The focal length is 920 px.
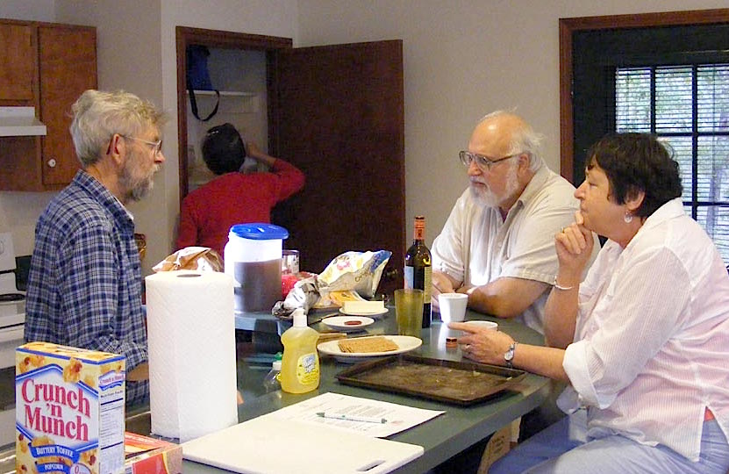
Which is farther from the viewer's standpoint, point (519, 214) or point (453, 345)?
point (519, 214)

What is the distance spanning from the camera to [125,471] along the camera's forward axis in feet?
4.62

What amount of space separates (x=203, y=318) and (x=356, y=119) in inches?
134

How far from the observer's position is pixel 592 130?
450 centimetres

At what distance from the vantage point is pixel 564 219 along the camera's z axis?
10.0ft

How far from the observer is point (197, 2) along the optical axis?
15.1 ft

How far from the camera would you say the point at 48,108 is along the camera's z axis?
4320 mm

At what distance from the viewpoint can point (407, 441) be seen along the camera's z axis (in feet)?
5.57

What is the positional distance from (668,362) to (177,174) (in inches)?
117

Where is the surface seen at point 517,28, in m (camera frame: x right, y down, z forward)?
(0.77, -1.05, 4.64)

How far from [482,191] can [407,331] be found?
0.81 meters

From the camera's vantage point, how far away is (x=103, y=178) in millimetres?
2578

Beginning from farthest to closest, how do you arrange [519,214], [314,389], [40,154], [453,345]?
[40,154] → [519,214] → [453,345] → [314,389]

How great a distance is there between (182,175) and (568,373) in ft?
9.43

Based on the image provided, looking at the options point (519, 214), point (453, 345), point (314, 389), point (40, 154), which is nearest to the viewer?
point (314, 389)

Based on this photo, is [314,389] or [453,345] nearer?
[314,389]

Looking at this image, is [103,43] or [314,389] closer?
[314,389]

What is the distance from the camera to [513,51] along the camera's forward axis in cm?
466

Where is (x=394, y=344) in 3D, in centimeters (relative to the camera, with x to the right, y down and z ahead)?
(8, 27, 234)

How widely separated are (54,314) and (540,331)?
5.07 feet

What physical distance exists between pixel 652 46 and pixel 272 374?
2.95m

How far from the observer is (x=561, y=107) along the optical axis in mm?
4512

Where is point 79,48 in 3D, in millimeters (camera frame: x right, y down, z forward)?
(-1407, -929, 4520)
